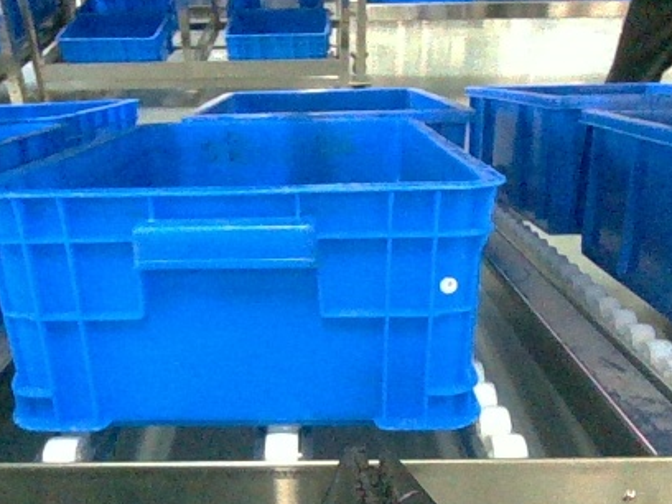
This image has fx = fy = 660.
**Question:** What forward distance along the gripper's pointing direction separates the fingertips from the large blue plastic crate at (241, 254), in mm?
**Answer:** Around 263 millimeters to go.

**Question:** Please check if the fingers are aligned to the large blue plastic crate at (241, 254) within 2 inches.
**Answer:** No.

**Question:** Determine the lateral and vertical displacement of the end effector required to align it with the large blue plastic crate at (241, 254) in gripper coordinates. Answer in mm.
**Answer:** Go 46 millimeters to the left and 80 millimeters down.

